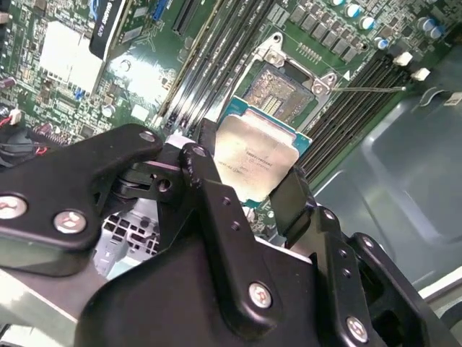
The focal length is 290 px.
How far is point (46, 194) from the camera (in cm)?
6.3
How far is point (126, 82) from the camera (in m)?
0.244
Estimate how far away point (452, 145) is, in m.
0.186
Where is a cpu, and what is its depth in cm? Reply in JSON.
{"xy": [254, 155], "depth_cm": 14.2}
